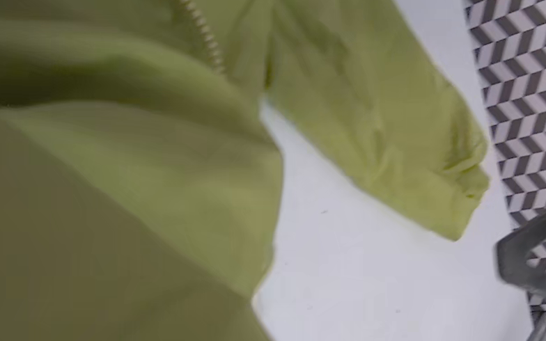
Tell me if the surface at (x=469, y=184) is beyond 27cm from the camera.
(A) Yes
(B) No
A
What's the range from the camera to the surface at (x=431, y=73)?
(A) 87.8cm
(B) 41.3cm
B
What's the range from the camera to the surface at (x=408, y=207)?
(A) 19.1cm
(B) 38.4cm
B
